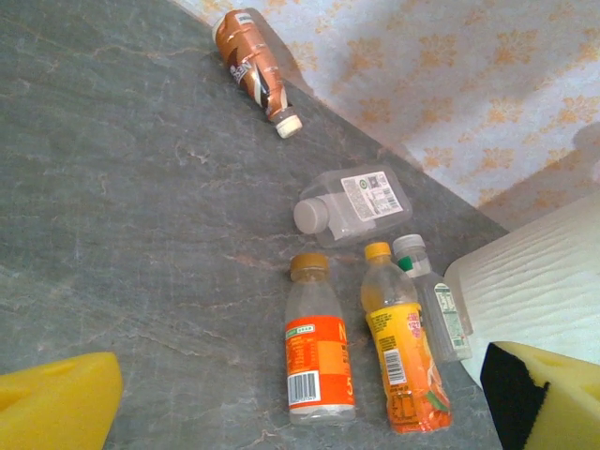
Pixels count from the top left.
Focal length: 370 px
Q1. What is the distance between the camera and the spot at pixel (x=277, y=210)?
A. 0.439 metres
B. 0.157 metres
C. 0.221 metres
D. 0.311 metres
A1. A

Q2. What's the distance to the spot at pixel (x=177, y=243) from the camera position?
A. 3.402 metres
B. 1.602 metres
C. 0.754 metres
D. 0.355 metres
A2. D

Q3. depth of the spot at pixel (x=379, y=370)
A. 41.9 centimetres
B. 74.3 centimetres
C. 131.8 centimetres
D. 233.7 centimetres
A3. A

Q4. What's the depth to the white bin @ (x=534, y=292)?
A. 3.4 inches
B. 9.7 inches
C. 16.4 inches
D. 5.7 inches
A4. C

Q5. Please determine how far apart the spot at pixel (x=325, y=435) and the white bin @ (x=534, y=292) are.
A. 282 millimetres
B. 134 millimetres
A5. A

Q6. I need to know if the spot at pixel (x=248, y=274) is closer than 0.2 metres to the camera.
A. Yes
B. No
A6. B

